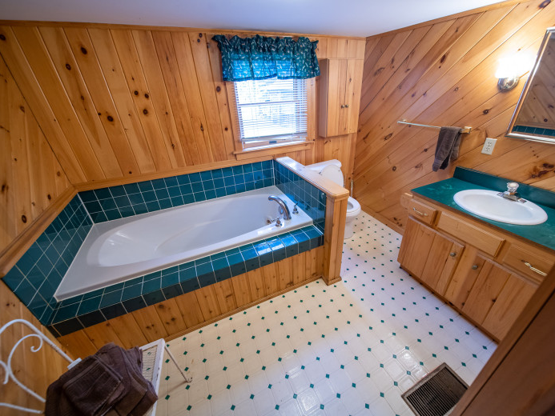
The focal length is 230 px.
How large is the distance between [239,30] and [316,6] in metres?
0.74

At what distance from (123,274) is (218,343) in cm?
78

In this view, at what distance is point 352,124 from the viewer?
249 centimetres

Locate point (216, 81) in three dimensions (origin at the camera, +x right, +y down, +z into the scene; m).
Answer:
(-0.50, -1.07, 1.93)

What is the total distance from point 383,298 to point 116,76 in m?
2.63

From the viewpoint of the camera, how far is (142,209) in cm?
215

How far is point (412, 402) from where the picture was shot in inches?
47.0

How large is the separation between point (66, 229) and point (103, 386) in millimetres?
1234

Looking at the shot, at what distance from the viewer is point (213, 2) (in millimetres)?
1264

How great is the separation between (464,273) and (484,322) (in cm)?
32

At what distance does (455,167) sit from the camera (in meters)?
1.82

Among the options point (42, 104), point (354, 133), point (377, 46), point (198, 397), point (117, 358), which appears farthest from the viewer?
point (354, 133)

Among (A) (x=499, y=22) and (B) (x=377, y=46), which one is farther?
(B) (x=377, y=46)

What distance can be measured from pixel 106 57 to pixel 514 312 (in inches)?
120

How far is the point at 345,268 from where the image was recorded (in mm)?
2107

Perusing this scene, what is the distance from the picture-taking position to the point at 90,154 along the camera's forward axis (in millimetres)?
1838

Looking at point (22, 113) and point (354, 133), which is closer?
point (22, 113)

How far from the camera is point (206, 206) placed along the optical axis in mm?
2300

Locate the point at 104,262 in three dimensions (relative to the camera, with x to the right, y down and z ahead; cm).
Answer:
(-126, 40, 172)

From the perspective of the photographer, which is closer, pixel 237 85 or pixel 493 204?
pixel 493 204

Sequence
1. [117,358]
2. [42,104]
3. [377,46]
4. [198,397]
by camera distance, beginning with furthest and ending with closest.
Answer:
[377,46]
[42,104]
[198,397]
[117,358]

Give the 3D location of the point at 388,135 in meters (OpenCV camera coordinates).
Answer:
(1.19, -0.77, 2.34)

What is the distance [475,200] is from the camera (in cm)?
158
